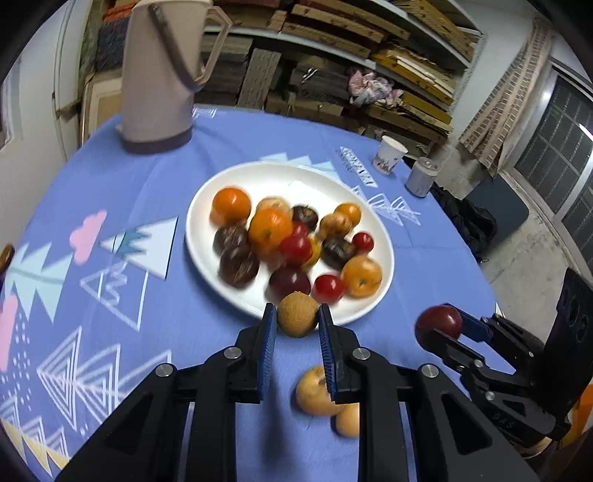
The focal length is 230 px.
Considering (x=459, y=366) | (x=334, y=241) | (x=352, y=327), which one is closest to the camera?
(x=459, y=366)

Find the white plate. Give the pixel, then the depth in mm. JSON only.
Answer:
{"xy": [259, 175], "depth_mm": 326}

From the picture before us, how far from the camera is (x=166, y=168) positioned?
31.9 centimetres

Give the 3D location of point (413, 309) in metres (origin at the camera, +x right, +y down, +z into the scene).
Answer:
(0.161, 0.079, 0.280)

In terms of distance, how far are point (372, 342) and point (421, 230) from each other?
0.289 m

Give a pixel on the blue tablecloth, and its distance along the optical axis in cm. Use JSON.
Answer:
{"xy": [193, 156], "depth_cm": 35.9}

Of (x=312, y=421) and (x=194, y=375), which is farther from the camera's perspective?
(x=312, y=421)

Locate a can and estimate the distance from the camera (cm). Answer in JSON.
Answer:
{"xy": [421, 181], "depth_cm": 47.7}

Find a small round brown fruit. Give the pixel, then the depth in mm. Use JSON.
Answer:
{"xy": [297, 314], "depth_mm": 121}

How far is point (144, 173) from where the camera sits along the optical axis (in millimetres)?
298

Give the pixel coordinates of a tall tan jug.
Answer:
(163, 70)

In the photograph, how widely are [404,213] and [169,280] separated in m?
0.437

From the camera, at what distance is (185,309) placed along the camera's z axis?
19.8cm

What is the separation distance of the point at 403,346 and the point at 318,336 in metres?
0.112

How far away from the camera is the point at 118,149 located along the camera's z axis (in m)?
0.318

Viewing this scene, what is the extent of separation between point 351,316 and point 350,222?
0.128 m

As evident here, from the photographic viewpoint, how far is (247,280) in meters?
0.214

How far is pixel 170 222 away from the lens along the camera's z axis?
0.836 feet

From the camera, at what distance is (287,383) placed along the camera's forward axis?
0.599 feet

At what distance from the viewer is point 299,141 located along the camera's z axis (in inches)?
19.84

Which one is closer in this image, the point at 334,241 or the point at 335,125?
the point at 334,241

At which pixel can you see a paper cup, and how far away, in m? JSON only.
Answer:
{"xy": [391, 159], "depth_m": 0.497}

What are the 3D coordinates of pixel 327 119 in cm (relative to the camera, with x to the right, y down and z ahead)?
(19.1, -83.8, 126.0)
